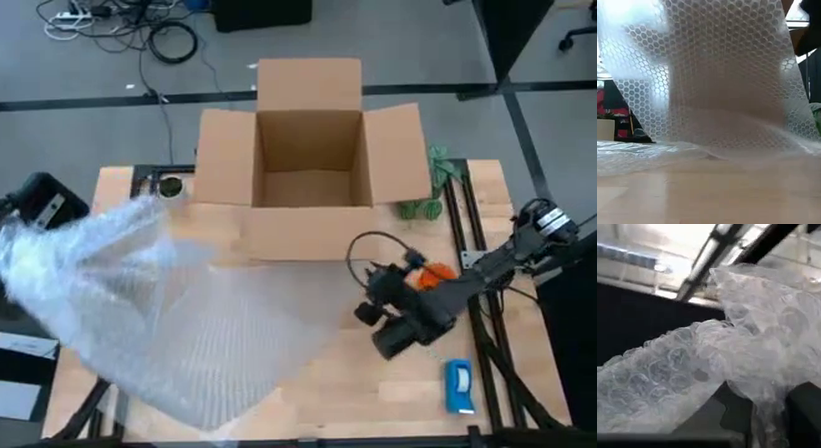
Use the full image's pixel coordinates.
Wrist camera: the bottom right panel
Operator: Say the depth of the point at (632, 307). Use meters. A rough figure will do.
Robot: 1.11
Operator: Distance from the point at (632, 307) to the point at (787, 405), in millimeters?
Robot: 1086
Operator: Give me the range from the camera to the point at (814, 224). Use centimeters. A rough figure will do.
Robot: 44
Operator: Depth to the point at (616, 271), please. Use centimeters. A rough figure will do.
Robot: 448
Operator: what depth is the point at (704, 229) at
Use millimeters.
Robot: 3244
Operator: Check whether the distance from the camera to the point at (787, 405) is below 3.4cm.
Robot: No.
